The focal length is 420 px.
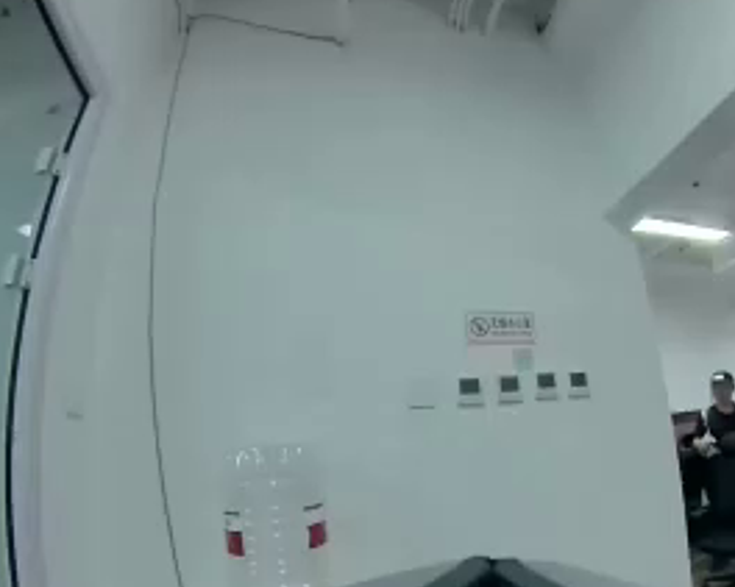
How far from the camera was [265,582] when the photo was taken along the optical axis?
861 mm

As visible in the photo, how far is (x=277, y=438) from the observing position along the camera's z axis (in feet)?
3.899

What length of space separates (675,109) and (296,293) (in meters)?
1.431

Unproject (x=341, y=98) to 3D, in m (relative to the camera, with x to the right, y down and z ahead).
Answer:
(-0.127, -0.788, 1.700)

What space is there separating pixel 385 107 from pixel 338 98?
19.1 centimetres

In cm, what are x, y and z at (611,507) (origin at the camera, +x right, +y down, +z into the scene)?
(80.8, 73.0, 114.8)

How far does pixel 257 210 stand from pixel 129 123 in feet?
1.956

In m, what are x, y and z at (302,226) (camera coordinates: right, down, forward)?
(-0.221, -0.225, 1.456)

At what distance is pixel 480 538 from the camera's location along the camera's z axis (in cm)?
110.2

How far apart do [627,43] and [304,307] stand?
167.2cm

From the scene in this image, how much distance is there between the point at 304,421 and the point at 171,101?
133.8 centimetres

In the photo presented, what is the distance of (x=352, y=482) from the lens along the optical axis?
3.786 ft

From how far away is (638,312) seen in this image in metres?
1.445

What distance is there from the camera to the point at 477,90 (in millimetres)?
1811

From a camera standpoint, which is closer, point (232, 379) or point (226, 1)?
point (232, 379)

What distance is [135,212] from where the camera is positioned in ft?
4.691

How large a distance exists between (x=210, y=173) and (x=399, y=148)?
2.270 ft

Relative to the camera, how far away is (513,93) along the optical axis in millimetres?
1834

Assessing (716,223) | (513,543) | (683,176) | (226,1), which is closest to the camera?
(513,543)

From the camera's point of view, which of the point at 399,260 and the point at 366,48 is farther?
the point at 366,48

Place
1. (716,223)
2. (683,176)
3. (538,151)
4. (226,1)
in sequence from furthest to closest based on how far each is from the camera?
1. (716,223)
2. (226,1)
3. (538,151)
4. (683,176)

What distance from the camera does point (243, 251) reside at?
140.3 cm

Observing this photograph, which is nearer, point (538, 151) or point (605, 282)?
point (605, 282)
